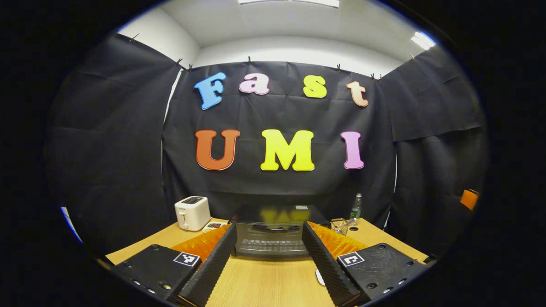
What's the spatial distance between the electric oven near (274, 231) and the point at (176, 226)? Report lengths in millimeters. Format: JSON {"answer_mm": 533}
Is the electric oven near (274, 231) at less than 900 mm from the camera? Format: JSON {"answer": true}
What distance is the point at (261, 183) from the camera at? Report lengths in millimeters. Format: JSON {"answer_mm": 813}
hey which is further back, the point at (150, 175) or the point at (326, 244)
Format: JSON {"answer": "point at (150, 175)"}
